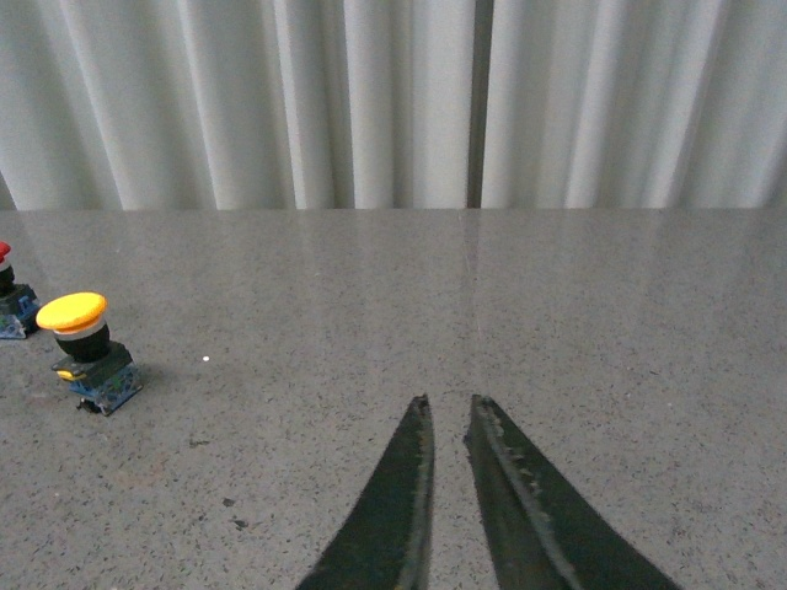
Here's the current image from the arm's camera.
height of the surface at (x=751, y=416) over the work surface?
0 millimeters.
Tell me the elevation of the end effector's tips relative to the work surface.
160 millimeters.
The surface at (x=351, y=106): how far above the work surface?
131 millimeters.
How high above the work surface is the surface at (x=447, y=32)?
215 millimeters.
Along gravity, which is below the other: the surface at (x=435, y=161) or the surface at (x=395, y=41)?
The surface at (x=435, y=161).
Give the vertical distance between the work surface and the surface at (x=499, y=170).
49 millimeters.
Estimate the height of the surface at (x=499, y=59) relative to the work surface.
185 millimeters.
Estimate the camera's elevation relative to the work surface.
230 millimeters.
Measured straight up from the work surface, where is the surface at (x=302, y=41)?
207 millimeters.
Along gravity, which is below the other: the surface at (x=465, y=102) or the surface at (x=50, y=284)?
The surface at (x=50, y=284).
